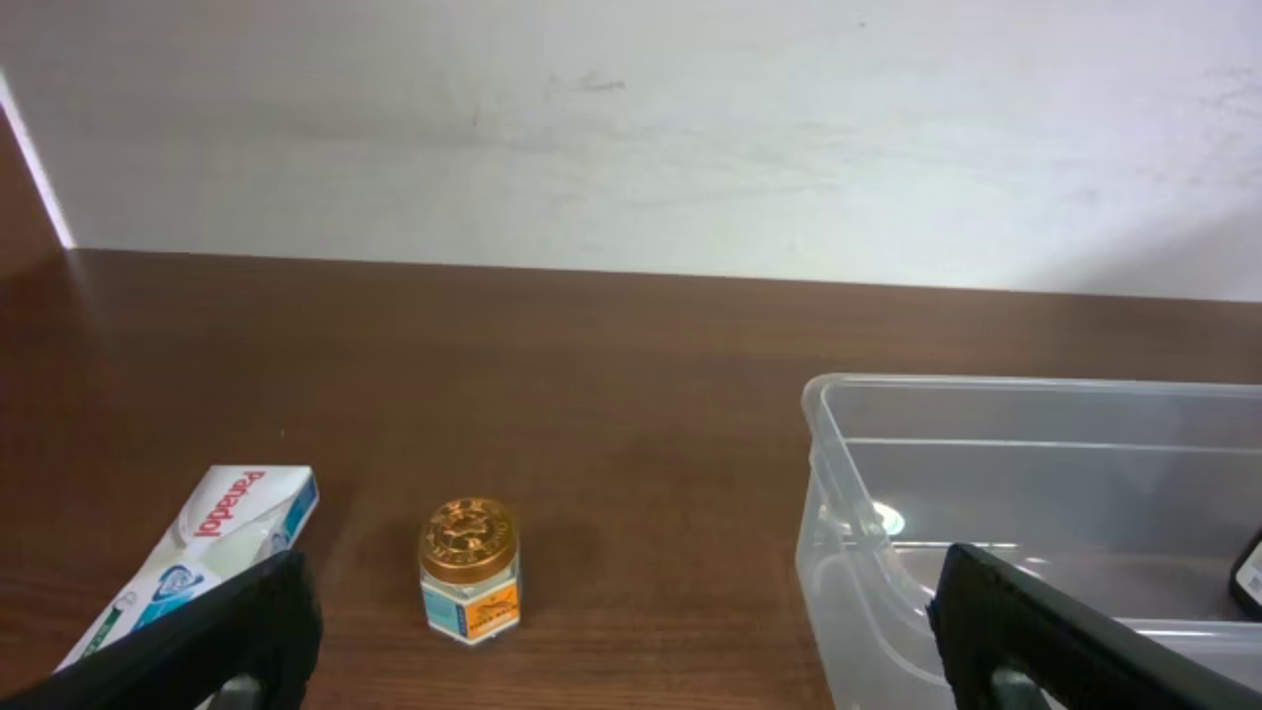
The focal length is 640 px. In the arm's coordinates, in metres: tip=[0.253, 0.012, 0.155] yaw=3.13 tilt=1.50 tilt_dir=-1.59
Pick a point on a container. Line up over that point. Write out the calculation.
Container: at (1093, 476)
Spot straight below the gripper: below the picture
Offset right in the picture ~ 0.228 m
Offset up in the picture ~ 0.173 m
Picture right, in the arm's axes = (cos(yaw), sin(yaw)) = (cos(3.13), sin(3.13)) = (-1.000, 0.012)
Picture up, in the arm's axes = (-sin(yaw), cos(yaw)) = (-0.012, -1.000)
Move = offset right * picture right + offset up * picture up = 0.228 * (-1.000, 0.012) + 0.173 * (-0.012, -1.000) = (-0.230, -0.170) m
Goal = tip + move = (0.253, 0.012) + (-0.230, -0.170) = (0.023, -0.158) m
Distance to move = sqrt((-0.230)**2 + (-0.170)**2) = 0.286 m
Lined up before the move (within 0.02 m)? 0.286 >= 0.02, so no
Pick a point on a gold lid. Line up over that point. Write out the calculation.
Gold lid: at (470, 529)
Spot straight below the gripper: below the picture
Offset right in the picture ~ -0.061 m
Offset up in the picture ~ 0.126 m
Picture right, in the arm's axes = (cos(yaw), sin(yaw)) = (cos(3.13), sin(3.13)) = (-1.000, 0.012)
Picture up, in the arm's axes = (-sin(yaw), cos(yaw)) = (-0.012, -1.000)
Move = offset right * picture right + offset up * picture up = -0.061 * (-1.000, 0.012) + 0.126 * (-0.012, -1.000) = (0.059, -0.127) m
Goal = tip + move = (0.253, 0.012) + (0.059, -0.127) = (0.312, -0.115) m
Distance to move = sqrt(0.059**2 + (-0.127)**2) = 0.140 m
Lined up before the move (within 0.02 m)? 0.140 >= 0.02, so no
